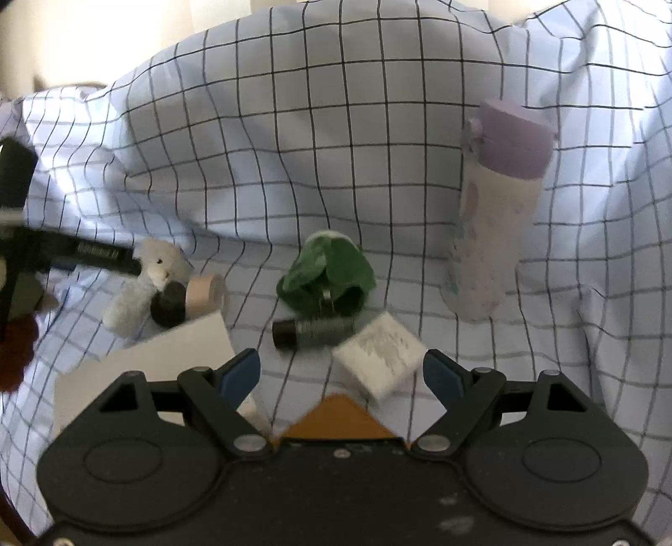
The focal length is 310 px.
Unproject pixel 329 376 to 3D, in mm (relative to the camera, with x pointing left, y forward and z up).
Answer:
(12, 242, -78)

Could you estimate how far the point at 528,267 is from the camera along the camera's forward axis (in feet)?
0.89

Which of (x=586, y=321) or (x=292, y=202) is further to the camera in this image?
(x=292, y=202)

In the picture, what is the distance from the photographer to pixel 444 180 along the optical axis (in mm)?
260

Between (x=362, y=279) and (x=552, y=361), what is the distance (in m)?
0.18

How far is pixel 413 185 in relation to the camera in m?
0.27

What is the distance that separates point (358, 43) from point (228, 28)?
122 millimetres

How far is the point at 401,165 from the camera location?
260 mm

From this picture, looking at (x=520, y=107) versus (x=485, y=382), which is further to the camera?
(x=520, y=107)

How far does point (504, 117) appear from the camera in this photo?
148mm

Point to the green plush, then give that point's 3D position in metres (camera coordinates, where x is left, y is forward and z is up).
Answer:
(328,273), at (0.013, 0.243, 0.004)

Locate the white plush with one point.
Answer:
[142, 286]

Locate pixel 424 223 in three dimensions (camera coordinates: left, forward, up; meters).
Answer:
(-0.075, 0.286, 0.052)

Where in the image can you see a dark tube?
(313, 331)

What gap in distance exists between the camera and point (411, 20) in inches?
7.11

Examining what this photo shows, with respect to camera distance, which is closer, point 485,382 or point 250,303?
point 485,382

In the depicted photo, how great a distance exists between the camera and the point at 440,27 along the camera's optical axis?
178mm

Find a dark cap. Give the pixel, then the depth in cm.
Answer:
(167, 304), 25.9 cm

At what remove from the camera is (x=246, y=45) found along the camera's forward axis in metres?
0.21

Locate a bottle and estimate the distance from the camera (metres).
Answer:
(496, 209), 0.184 metres

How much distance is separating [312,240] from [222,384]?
21.9 centimetres

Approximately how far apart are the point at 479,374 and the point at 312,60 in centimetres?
25.5
